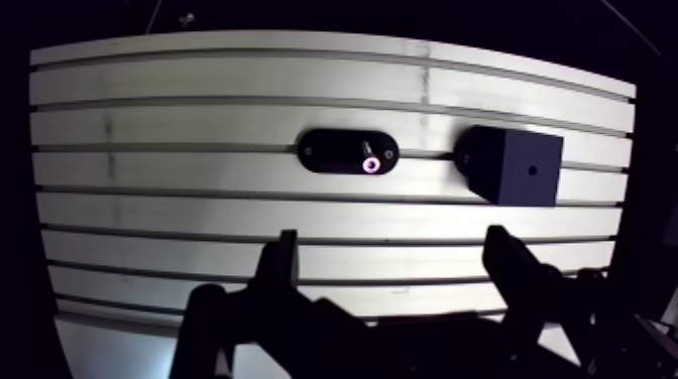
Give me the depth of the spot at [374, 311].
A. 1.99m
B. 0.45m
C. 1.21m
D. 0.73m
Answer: B
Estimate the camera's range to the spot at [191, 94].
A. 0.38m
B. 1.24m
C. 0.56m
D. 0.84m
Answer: A
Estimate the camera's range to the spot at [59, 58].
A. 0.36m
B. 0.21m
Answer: A
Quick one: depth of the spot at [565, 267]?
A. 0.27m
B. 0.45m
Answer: B
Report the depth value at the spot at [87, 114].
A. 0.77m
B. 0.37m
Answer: B
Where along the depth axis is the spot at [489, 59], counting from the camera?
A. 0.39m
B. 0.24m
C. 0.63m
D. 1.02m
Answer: A
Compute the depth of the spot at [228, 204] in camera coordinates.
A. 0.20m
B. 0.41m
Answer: B
